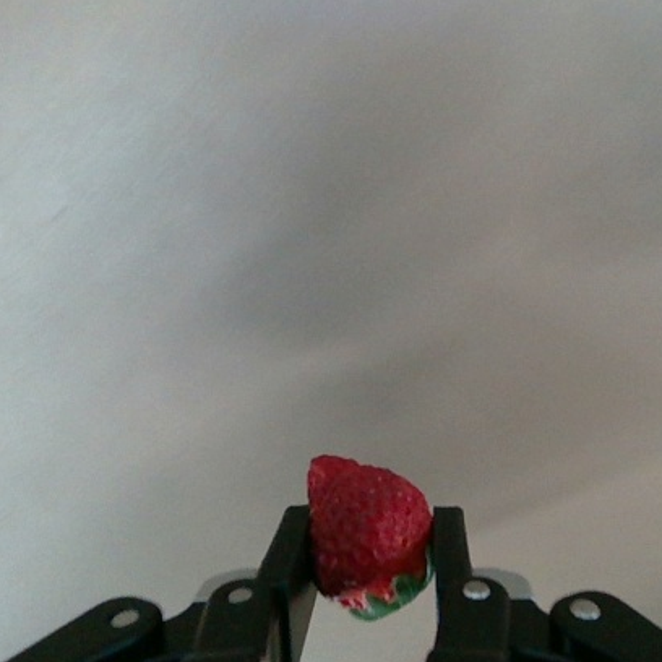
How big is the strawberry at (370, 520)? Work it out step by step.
Physical size ~ 3.5 cm
Edges: (370, 466), (370, 619)
Size in the image = 619 - 466 = 153 px
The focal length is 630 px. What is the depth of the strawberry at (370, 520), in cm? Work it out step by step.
Distance from the camera = focal length * physical size / size in the image = 630 * 3.5 / 153 = 14.4 cm
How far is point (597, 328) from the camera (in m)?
0.25
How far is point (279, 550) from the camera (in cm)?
13.5
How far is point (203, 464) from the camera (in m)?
0.32
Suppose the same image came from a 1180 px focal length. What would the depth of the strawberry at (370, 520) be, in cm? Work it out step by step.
Distance from the camera = focal length * physical size / size in the image = 1180 * 3.5 / 153 = 27.0 cm
